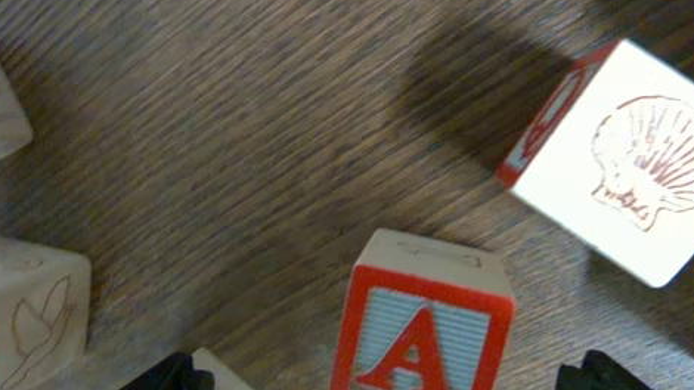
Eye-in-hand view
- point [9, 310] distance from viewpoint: 11.1 centimetres
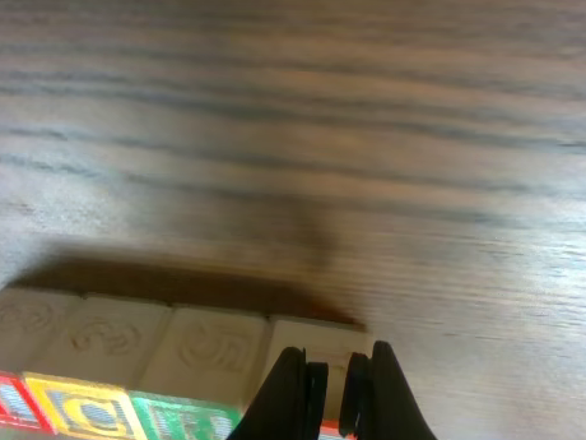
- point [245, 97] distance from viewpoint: 8.6 centimetres
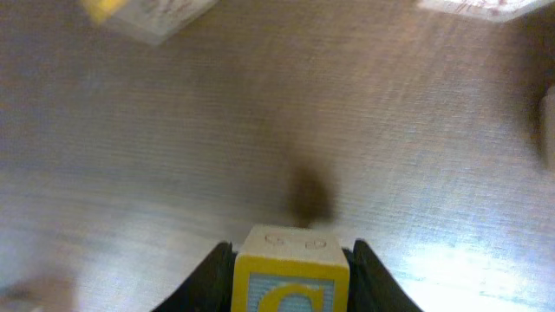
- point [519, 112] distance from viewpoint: 9.6 centimetres
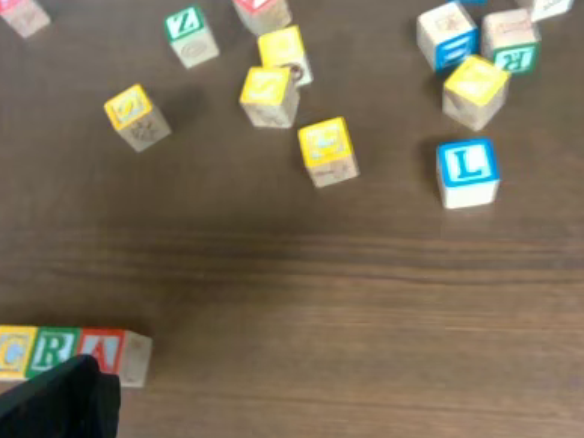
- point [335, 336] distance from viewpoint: 29.8 centimetres
